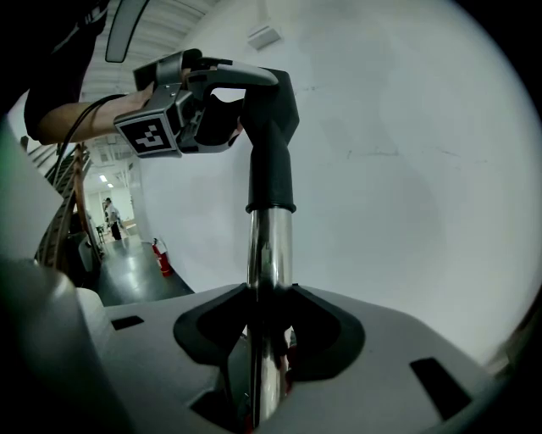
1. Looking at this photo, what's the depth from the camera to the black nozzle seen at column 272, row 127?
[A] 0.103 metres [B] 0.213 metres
A
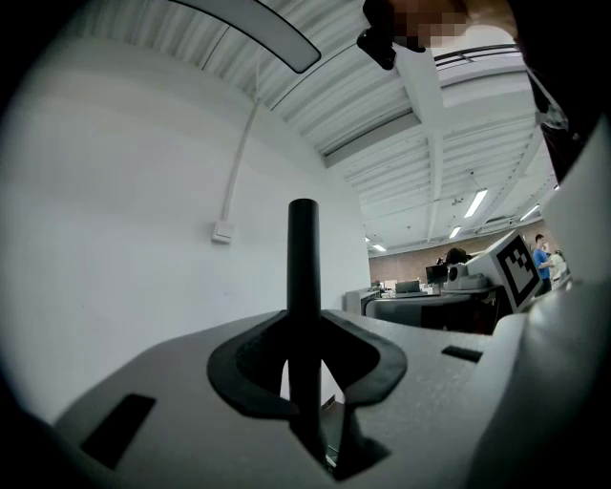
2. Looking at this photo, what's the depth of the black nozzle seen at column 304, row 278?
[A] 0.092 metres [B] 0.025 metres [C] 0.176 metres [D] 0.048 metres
A
